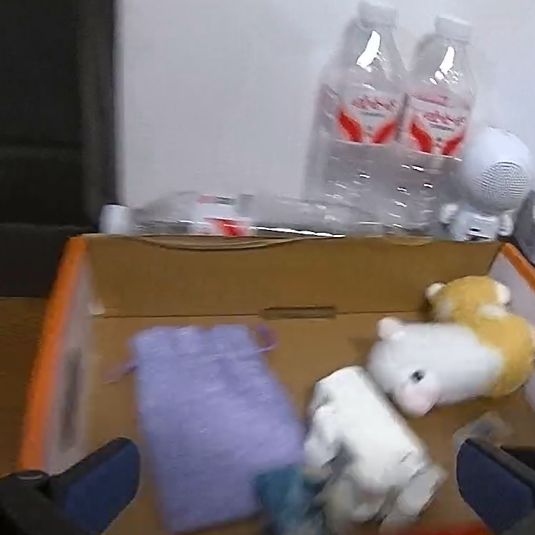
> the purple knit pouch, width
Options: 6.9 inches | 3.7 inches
3.7 inches
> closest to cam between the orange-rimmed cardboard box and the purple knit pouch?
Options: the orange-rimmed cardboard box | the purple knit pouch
the purple knit pouch
